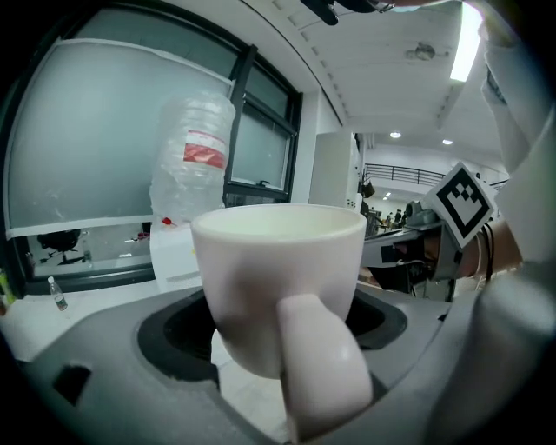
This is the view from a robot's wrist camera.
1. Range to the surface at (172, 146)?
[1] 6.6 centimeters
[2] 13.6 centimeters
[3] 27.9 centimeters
3
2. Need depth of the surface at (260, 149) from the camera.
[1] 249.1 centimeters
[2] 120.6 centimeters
2
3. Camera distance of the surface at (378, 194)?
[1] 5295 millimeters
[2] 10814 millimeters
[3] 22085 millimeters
1
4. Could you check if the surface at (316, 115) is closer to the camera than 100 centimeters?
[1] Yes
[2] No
2
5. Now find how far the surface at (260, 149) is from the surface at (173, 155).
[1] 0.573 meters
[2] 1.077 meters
2
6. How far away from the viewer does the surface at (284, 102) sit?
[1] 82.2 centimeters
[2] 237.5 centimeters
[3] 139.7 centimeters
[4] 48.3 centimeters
3
